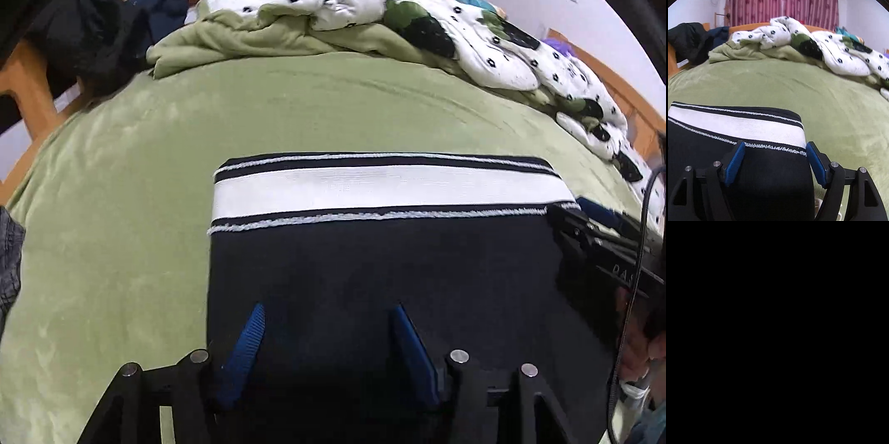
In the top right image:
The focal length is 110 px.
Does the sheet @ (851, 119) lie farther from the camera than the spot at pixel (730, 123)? Yes.
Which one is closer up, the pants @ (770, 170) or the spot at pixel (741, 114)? pants @ (770, 170)
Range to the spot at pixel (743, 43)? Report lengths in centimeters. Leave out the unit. 50.3
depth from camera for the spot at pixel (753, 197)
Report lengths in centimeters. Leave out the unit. 6.8
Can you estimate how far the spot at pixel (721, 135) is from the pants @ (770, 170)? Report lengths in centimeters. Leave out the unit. 7.1
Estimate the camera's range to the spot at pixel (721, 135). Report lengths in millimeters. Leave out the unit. 111
